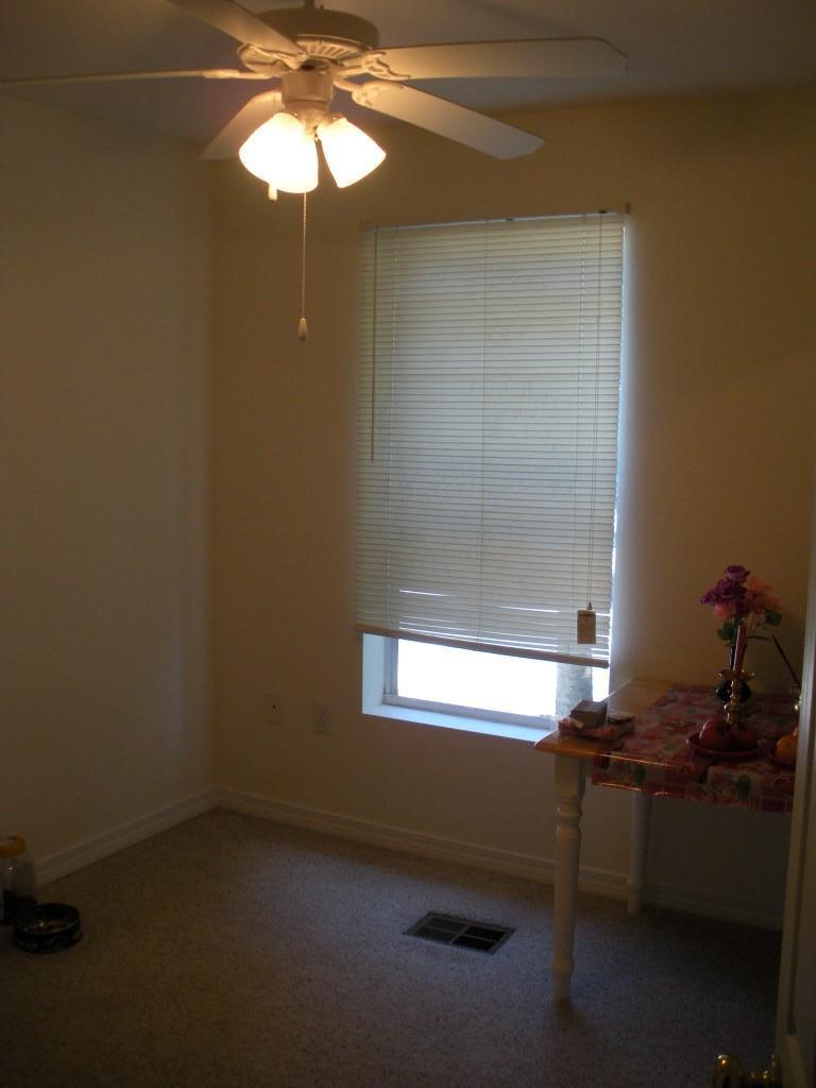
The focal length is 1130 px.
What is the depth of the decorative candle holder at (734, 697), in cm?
293.6
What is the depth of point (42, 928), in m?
3.246
